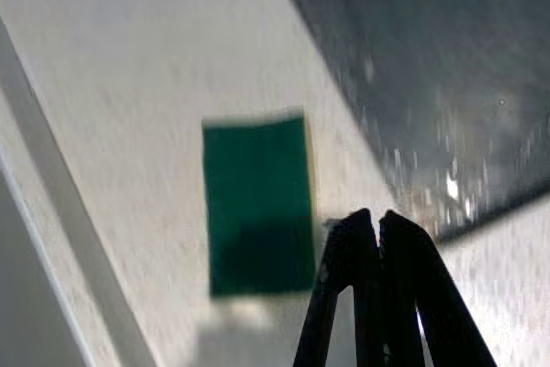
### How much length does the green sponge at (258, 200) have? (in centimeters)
8.7 centimeters

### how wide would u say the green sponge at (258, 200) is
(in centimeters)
5.4 centimeters

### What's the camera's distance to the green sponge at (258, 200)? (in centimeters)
32.8 centimeters

